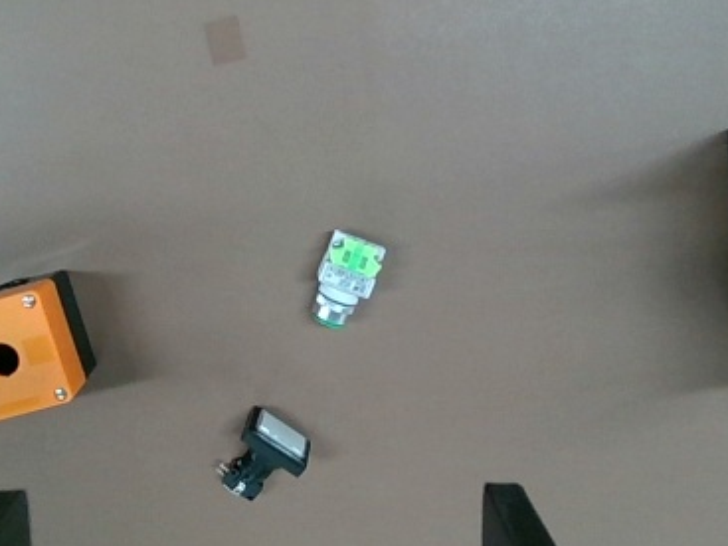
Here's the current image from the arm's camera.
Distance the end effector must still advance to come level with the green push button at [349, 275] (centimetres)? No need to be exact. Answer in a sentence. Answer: To be level with the green push button at [349, 275], the gripper must still advance 36 cm.
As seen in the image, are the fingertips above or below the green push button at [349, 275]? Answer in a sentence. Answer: In the image, the fingertips are below the green push button at [349, 275].
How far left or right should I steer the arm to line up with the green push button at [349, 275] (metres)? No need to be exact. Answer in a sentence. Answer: The horizontal offset in the image from the tool tip to the green push button at [349, 275] is 0.04 m right.
